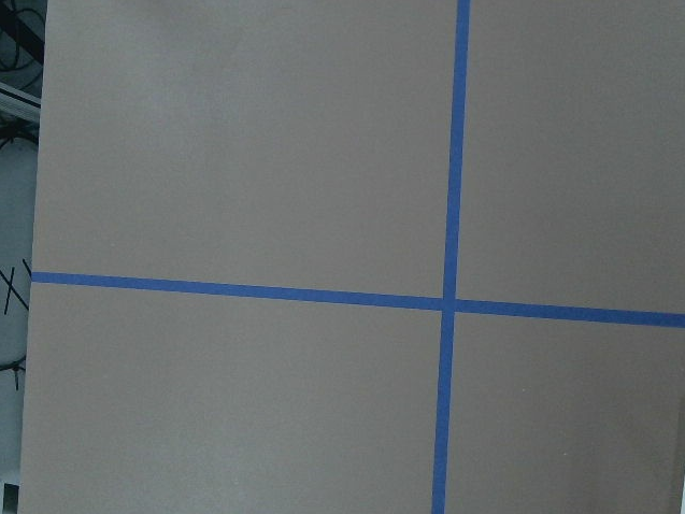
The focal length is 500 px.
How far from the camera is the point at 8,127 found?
1.403 metres

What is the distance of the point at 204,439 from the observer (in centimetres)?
44.0

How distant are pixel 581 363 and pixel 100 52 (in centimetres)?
50.3

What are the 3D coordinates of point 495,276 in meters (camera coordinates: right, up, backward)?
(0.119, -0.016, -0.391)

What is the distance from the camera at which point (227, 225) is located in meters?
0.442

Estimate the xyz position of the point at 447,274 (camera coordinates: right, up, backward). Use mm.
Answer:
(84, -14, -399)

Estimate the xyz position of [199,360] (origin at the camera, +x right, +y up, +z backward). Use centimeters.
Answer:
(-12.7, -9.2, -44.3)

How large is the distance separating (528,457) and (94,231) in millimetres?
425

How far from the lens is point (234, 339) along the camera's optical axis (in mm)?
437

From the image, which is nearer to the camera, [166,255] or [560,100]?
[560,100]

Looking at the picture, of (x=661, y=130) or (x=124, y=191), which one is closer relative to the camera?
(x=661, y=130)

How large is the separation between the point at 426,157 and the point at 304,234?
0.119m

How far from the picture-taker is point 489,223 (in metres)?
0.393

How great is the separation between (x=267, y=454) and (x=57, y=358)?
22.4 centimetres

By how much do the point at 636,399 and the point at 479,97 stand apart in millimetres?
258

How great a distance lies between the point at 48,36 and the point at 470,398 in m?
0.516

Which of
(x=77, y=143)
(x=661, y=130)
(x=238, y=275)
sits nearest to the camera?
(x=661, y=130)

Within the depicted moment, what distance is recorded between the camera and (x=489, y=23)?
398 mm

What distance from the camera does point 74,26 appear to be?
0.482 m

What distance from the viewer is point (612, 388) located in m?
0.370

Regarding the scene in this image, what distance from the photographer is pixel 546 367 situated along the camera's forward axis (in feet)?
1.249

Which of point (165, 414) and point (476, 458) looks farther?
point (165, 414)

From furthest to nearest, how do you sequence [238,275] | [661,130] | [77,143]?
[77,143] → [238,275] → [661,130]
